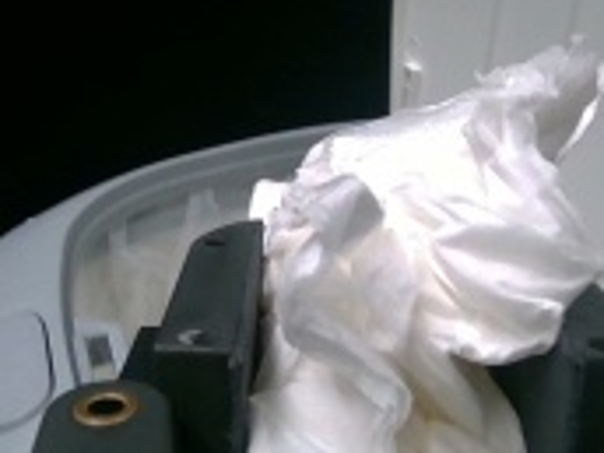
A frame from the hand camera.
Prompt: From this vantage point, how far off is the spot at pixel (247, 237)? In meters, please.
Response: 0.098 metres

Prompt: The spot at pixel (254, 96) vs the spot at pixel (402, 103): is the first one nearer the camera?
Response: no

Prompt: Which has more distance from the camera: the spot at pixel (43, 317) or the spot at pixel (145, 142)?
Response: the spot at pixel (145, 142)

Prompt: From where the camera stands, is the spot at pixel (402, 230) or the spot at pixel (152, 426) closer?
Response: the spot at pixel (152, 426)

Prompt: If I drew a straight line from the spot at pixel (145, 142) to the spot at pixel (152, 426), how long would it be? In meters, please.
Response: 1.107 metres

Prompt: The spot at pixel (402, 103) and the spot at pixel (402, 230): distance? In meters, please.
Response: 0.200 metres

